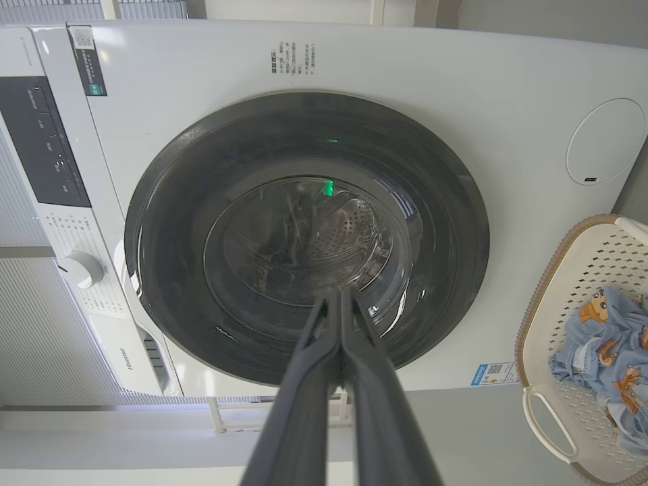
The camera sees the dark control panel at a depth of 0.355m.
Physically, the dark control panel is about 0.144m in length.
